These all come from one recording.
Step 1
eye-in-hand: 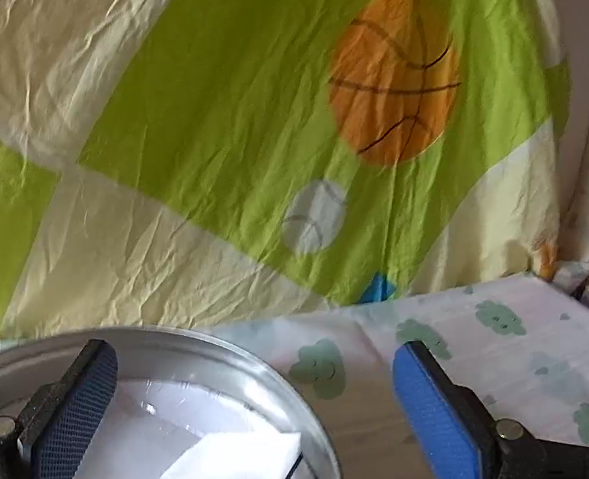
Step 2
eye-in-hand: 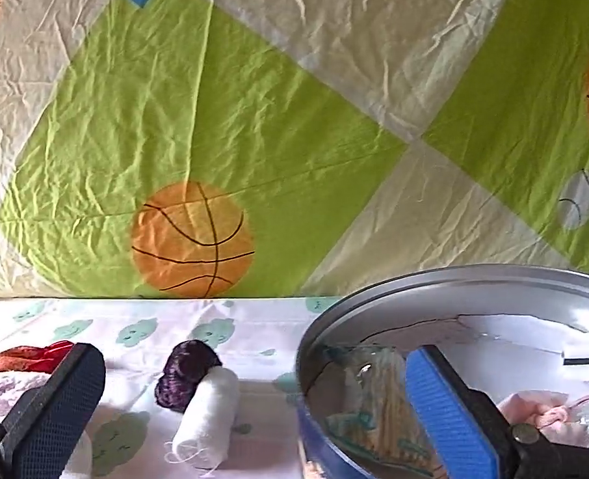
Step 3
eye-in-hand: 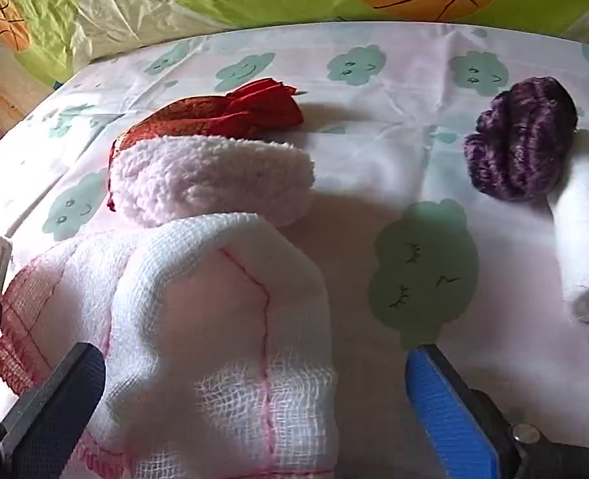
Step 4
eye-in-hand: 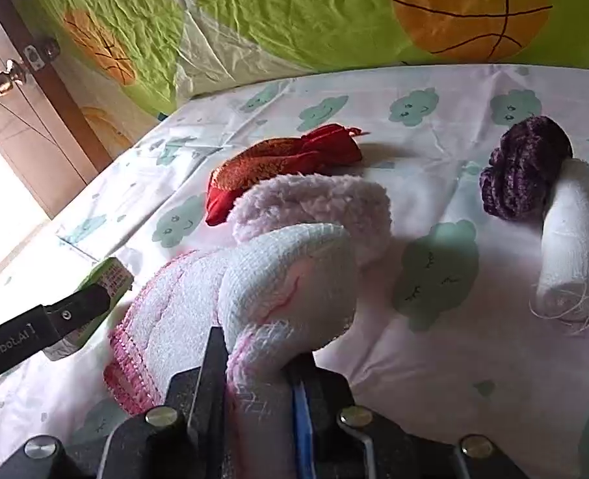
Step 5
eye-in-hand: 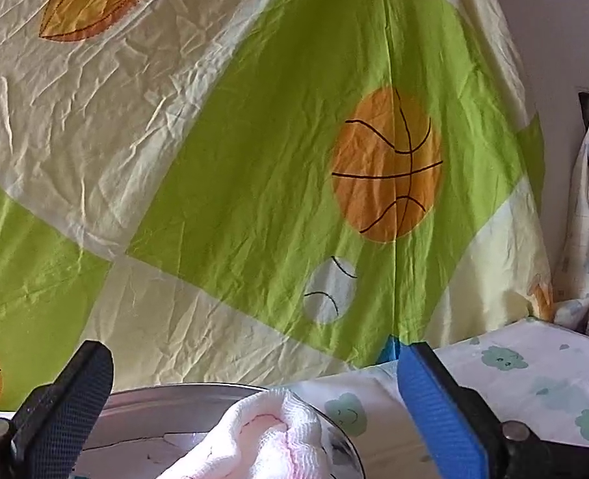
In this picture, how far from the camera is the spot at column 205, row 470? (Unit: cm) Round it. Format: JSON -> {"result_cm": 17}
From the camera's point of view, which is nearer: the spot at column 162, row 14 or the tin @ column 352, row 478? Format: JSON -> {"result": "tin @ column 352, row 478"}
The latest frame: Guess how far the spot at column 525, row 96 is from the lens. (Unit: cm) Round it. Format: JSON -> {"result_cm": 42}
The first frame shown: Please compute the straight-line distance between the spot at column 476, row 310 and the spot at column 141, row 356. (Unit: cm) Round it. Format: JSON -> {"result_cm": 31}
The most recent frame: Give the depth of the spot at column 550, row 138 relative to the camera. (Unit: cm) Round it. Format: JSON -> {"result_cm": 48}
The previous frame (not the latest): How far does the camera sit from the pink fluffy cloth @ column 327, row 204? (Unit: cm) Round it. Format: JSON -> {"result_cm": 19}
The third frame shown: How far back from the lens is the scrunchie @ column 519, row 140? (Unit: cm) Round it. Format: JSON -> {"result_cm": 14}
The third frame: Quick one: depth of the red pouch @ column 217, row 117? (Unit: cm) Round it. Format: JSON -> {"result_cm": 21}
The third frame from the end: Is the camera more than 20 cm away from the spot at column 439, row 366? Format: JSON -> {"result": false}
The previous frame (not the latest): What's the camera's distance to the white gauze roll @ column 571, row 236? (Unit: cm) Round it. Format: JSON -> {"result_cm": 14}
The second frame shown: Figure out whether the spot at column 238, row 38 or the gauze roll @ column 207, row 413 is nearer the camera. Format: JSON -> {"result": "gauze roll @ column 207, row 413"}
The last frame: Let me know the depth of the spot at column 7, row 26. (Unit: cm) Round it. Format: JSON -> {"result_cm": 30}
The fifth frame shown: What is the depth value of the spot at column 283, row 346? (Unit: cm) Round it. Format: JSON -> {"result_cm": 42}
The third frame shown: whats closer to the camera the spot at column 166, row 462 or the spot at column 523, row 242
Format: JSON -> {"result": "spot at column 166, row 462"}
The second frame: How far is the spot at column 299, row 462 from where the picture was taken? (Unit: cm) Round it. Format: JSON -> {"result_cm": 22}
